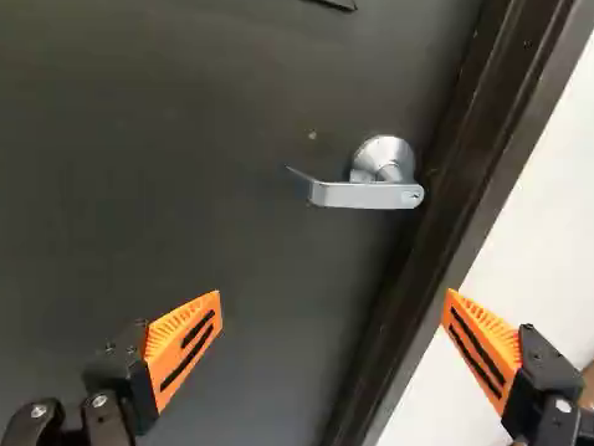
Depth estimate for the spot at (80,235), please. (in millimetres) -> Somewhere near 300 mm.
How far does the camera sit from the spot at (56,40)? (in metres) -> Roughly 0.231 m.
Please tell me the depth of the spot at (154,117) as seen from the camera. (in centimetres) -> The spot at (154,117) sits about 26.7 cm away.
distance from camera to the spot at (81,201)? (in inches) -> Maybe 11.3 in.
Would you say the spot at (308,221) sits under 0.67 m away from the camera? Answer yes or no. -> Yes.
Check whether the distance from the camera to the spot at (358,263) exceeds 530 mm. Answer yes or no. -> No.
